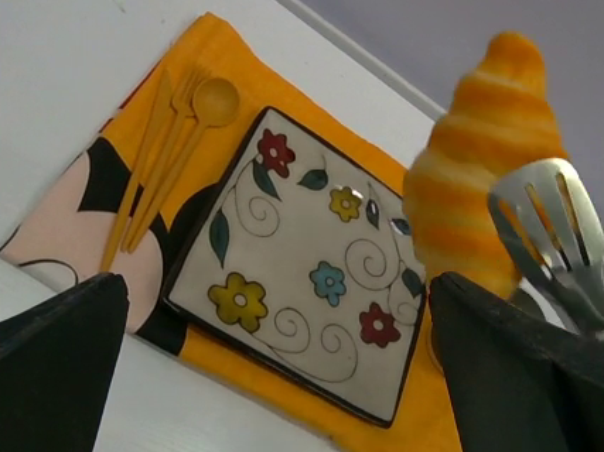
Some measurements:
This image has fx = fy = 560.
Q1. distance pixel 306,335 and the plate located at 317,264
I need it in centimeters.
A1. 6.2 centimetres

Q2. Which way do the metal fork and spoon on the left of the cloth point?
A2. Those utensils look wooden, not metal.

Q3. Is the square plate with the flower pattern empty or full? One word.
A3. Empty

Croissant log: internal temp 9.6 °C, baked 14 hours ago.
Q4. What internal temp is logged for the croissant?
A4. The croissant's logged internal temp is 9.6 °C.

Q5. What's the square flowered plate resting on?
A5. It's on an orange patterned cloth laid over a white surface.

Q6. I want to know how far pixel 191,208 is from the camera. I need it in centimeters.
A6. 42.9 centimetres

